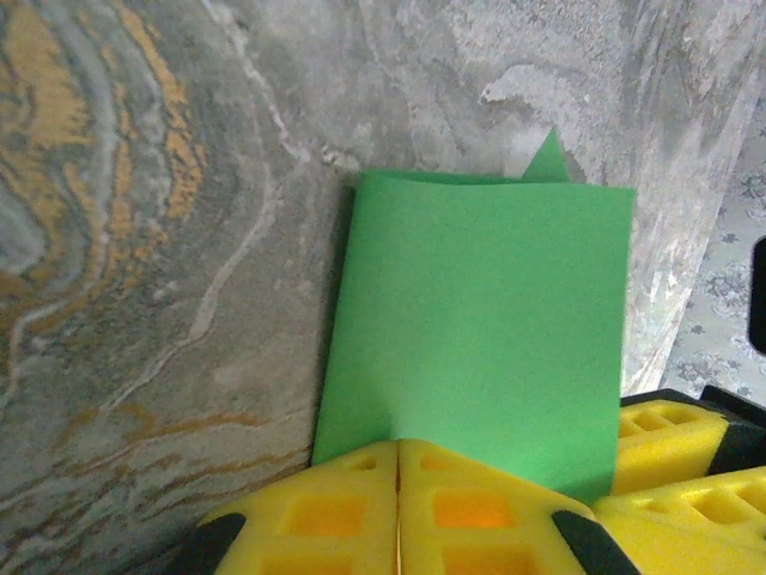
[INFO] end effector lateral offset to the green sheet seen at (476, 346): Right by 16 mm.
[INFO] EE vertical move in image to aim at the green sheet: Up.
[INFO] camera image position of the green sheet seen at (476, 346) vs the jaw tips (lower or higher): Higher.
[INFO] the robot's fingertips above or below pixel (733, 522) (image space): Above.
